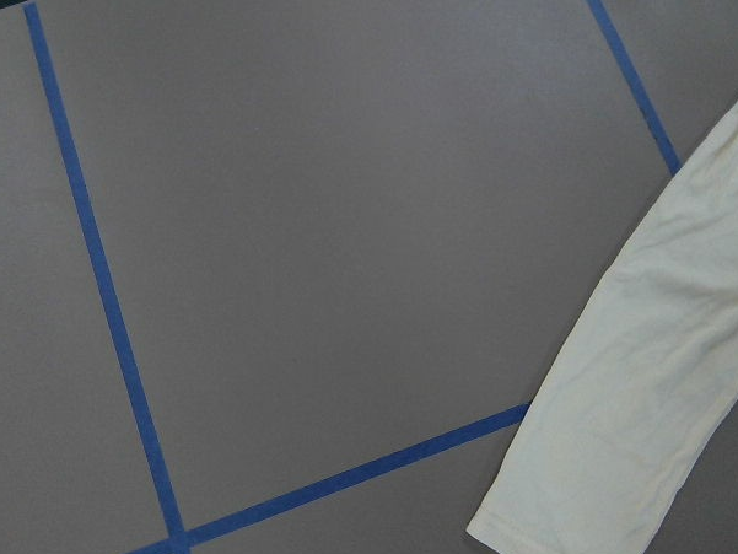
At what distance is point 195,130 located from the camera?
15.86 inches

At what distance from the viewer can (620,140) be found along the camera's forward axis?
411mm

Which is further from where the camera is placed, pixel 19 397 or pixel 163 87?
pixel 163 87

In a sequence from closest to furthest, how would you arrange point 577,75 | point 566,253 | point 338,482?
point 338,482
point 566,253
point 577,75

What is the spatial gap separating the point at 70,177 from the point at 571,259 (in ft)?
1.15

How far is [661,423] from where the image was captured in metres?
0.37

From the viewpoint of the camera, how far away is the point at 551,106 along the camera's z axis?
16.32 inches

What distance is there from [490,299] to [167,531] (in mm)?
254

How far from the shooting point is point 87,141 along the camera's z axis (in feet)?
1.31

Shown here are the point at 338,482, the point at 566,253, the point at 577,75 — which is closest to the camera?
the point at 338,482

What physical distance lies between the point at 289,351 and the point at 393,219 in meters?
0.12

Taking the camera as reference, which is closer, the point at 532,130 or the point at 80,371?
the point at 80,371

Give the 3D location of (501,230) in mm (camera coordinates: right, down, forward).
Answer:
(91, -32, 396)

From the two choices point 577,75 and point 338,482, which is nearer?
point 338,482

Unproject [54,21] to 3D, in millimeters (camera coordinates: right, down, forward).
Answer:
(-231, -188, 416)

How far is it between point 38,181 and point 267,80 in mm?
174

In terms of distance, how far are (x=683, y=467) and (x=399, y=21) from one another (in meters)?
0.36

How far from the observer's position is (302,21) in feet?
1.38

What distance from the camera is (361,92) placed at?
0.41 metres

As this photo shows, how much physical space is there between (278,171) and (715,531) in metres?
0.37

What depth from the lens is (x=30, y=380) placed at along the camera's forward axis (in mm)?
366

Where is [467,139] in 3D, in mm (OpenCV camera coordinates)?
(70, -98, 408)

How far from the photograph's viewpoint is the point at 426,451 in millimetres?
366
